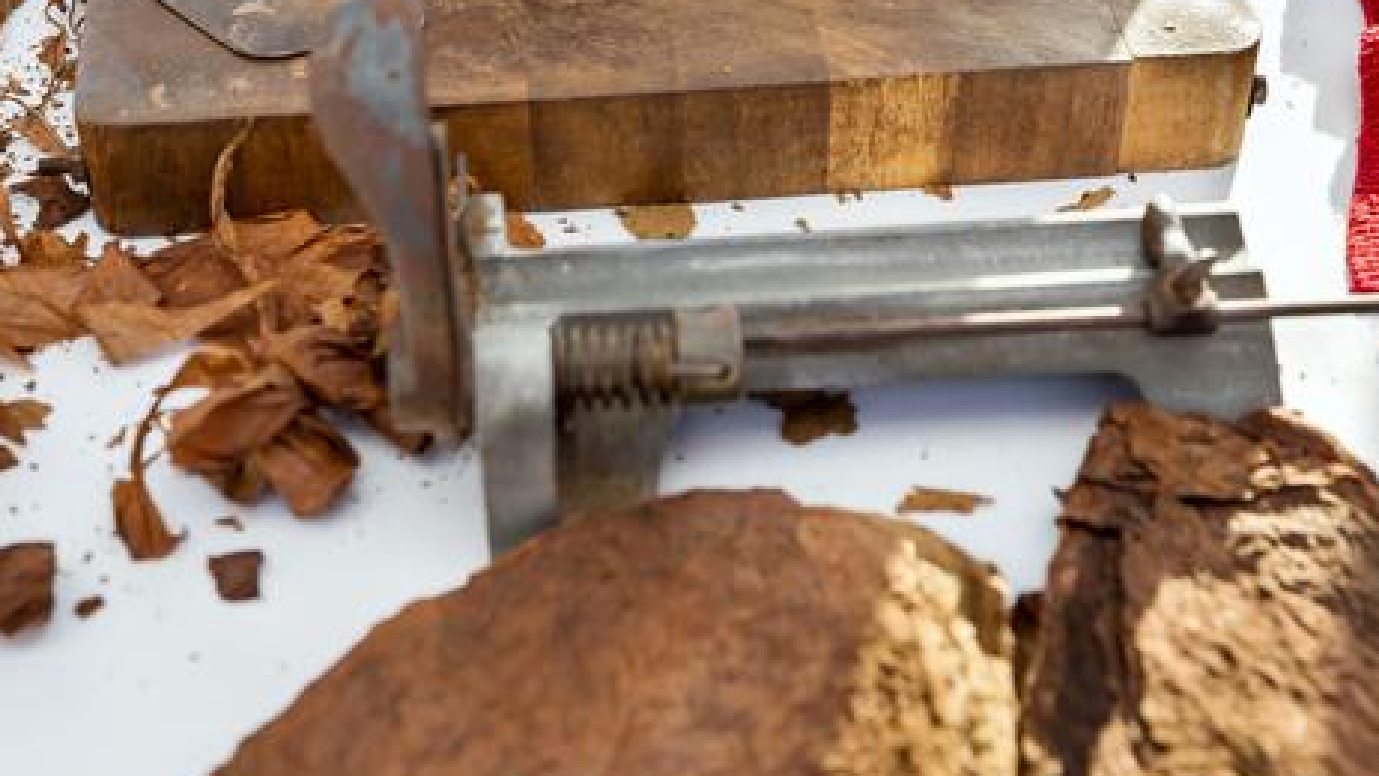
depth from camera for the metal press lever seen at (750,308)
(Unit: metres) 1.031 m.
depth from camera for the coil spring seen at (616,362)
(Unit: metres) 1.001 m.
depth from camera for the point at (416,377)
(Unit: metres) 1.001 m.
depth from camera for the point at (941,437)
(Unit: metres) 1.057 m.
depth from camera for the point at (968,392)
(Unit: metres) 1.073 m.
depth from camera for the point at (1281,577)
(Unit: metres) 0.978 m.
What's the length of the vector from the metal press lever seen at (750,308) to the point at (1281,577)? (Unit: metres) 0.192 m.
